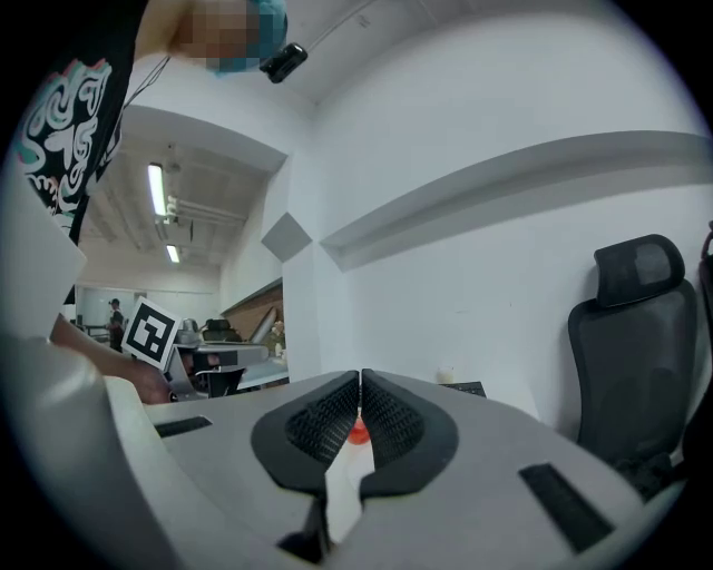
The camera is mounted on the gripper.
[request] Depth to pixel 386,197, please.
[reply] Relative to the camera, pixel 386,197 sits at a depth of 0.622 m.
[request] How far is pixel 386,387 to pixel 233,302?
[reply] A straight line from pixel 386,387 to pixel 233,302 would be 3.690 m long.
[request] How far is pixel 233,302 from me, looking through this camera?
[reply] The estimated depth of pixel 233,302 from the camera is 2.832 m.
